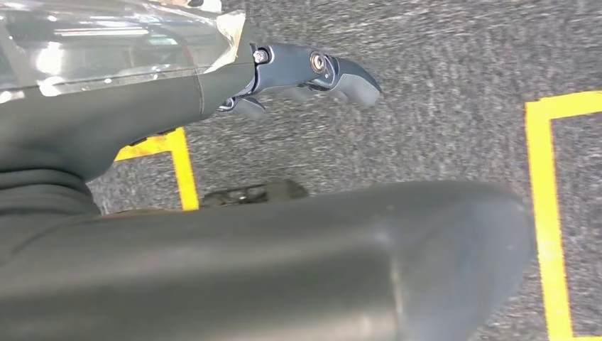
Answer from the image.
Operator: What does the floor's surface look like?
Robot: Speckled, carpet-like texture
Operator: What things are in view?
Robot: Dark robot parts, jointed fingers, clear plastic, floor markings, carpet
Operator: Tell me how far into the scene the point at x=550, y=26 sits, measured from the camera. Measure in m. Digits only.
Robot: 0.330
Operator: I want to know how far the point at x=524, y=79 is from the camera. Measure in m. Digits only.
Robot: 0.335
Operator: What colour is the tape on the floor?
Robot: The tape is yellow.
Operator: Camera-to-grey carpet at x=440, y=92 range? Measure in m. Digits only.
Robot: 0.338
